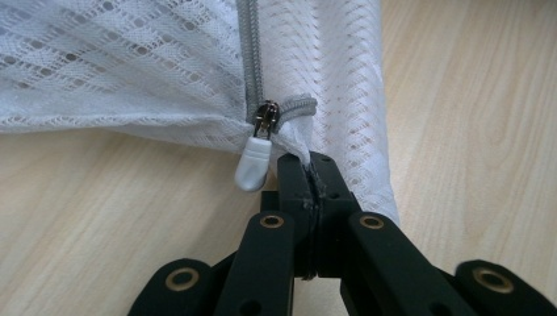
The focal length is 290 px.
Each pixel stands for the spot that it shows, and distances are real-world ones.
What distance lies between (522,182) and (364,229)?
12.1cm

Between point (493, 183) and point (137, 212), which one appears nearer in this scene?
point (137, 212)

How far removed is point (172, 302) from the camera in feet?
0.16

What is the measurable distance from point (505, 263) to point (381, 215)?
94 mm

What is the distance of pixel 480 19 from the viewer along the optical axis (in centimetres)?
16.8

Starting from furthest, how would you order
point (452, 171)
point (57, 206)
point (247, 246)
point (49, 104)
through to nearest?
point (452, 171) → point (57, 206) → point (49, 104) → point (247, 246)

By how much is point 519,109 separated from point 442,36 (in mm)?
57

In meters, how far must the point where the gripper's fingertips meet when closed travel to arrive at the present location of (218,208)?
0.04

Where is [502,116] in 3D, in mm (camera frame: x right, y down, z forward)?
(117, -22, 148)

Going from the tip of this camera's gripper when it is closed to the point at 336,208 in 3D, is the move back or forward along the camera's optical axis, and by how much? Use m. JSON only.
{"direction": "back", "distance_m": 0.039}

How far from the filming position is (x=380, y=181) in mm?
103

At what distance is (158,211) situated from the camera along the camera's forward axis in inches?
4.41

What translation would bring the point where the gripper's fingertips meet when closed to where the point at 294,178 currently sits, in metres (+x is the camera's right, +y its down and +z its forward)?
(-0.005, -0.002, -0.031)

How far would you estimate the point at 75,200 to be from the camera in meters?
0.11

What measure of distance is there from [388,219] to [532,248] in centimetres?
10.7

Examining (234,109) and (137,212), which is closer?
(234,109)

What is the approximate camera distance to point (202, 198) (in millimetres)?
116

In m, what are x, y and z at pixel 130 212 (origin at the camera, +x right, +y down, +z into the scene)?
(-0.058, 0.021, 0.110)

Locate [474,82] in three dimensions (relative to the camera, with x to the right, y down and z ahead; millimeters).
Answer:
(106, -41, 153)

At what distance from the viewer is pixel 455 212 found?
128mm

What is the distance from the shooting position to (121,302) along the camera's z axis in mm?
101

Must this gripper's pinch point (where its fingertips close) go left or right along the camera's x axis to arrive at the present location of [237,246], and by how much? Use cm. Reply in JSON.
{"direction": "left", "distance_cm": 2.6}

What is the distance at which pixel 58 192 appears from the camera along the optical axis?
109mm

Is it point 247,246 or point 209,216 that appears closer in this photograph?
point 247,246

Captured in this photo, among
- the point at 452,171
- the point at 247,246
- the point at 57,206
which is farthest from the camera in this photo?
the point at 452,171

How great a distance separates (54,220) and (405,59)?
0.17 m

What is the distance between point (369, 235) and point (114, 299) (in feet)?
0.30
